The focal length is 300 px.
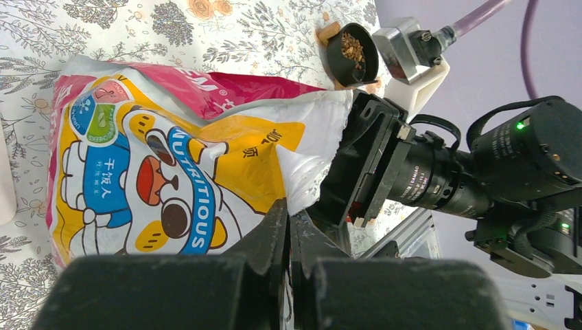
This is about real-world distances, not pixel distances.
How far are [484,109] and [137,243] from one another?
2.525 feet

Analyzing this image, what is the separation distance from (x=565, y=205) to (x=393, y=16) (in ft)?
2.309

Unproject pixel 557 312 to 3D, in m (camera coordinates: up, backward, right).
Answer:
(-0.193, -0.392, 0.355)

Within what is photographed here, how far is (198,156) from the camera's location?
6.57 inches

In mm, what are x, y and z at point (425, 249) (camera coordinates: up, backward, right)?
(-230, -825, 373)

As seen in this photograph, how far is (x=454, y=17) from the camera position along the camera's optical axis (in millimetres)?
673

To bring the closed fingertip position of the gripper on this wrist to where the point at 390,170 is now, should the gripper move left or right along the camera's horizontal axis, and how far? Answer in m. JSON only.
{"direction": "right", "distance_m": 0.074}

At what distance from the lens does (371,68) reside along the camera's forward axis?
2.121 ft

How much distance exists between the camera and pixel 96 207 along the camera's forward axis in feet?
0.617

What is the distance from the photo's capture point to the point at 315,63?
1.957 feet

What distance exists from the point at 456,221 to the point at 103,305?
93.4 cm

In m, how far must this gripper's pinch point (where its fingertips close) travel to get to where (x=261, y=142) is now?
0.038

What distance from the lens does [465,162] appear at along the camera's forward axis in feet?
0.754

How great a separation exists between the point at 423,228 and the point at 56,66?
851 mm

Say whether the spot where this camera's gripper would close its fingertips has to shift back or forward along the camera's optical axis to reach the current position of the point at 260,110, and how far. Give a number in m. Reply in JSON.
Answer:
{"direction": "forward", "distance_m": 0.040}

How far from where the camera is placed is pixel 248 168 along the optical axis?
6.10 inches

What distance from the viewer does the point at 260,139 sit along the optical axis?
0.163m

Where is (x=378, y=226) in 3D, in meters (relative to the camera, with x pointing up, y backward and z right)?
(-0.137, -0.692, 0.202)

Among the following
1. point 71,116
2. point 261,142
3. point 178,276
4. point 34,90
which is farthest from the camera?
point 34,90

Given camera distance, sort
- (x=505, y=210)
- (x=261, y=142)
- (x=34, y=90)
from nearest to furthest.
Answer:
(x=261, y=142)
(x=505, y=210)
(x=34, y=90)

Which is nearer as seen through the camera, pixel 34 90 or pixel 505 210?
pixel 505 210

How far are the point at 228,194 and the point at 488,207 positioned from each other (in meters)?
0.218

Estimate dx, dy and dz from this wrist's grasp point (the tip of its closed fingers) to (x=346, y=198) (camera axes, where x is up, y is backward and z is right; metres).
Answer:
(-0.004, -0.077, 0.043)

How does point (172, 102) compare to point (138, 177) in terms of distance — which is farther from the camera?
point (172, 102)

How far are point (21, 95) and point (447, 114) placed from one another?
0.811m

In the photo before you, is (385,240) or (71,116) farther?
(385,240)

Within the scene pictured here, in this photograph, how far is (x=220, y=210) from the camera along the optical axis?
159 mm
